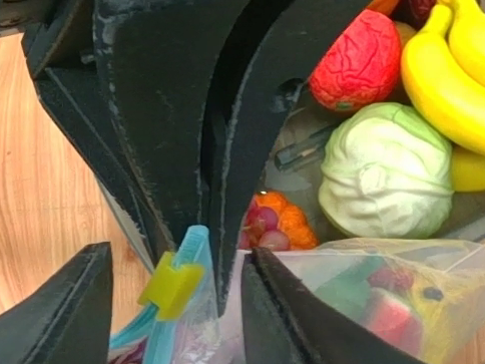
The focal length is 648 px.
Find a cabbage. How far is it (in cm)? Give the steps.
Pixel: (387, 176)
Edge pixels: (320, 168), (448, 171)
Span in pixels = √((448 - 320)² + (171 - 168)²) = 128 px
Real span ≈ 7.9 cm
Distance = focal length × real span / span in pixels = 648 × 7.9 / 128 = 40.0 cm
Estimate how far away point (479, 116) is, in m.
0.39
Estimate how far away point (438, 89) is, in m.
0.41
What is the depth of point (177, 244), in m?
0.15
